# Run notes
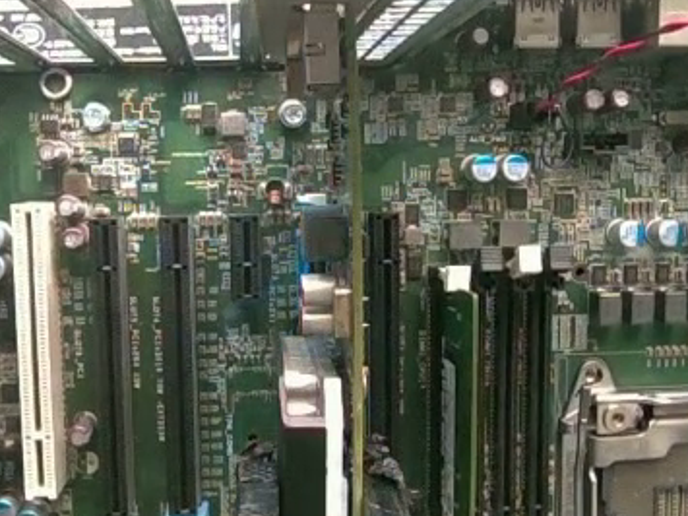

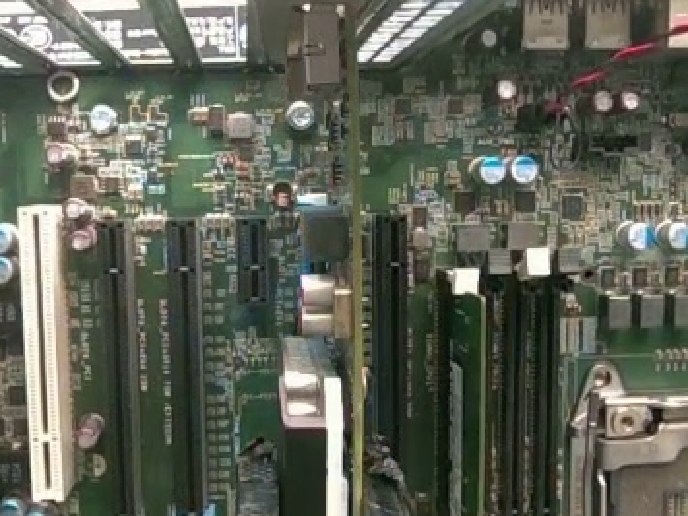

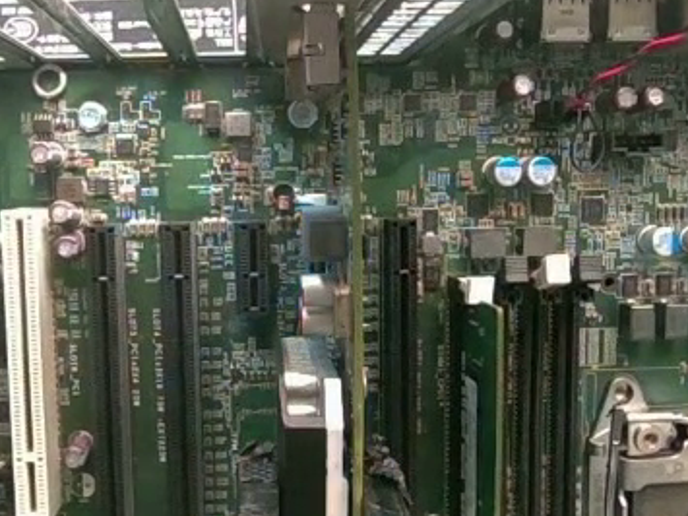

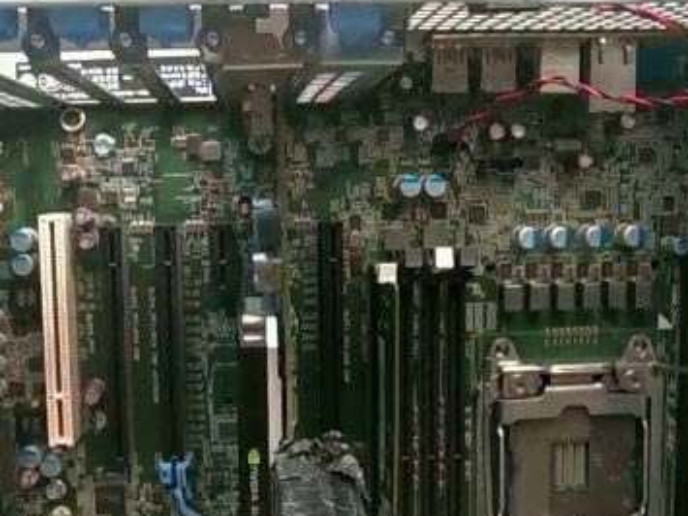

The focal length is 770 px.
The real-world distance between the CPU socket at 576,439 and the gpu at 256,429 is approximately 5.9 inches.
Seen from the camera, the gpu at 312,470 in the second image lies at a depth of 4.8 inches.
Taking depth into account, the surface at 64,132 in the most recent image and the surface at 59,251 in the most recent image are 1.8 inches apart.
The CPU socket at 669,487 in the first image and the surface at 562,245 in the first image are 3.4 inches apart.
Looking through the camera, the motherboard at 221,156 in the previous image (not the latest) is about 8.3 inches away.
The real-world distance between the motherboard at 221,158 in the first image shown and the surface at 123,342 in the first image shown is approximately 2.5 inches.
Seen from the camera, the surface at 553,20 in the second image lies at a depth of 8.6 inches.
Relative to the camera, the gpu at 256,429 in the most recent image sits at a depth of 8.7 inches.
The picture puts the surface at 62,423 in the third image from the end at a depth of 8.6 inches.
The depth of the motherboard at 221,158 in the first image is 8.9 inches.
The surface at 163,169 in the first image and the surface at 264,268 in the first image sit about 1.7 inches from each other.
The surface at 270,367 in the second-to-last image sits 8.6 inches from the camera.
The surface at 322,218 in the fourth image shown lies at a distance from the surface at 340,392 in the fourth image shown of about 2.7 inches.
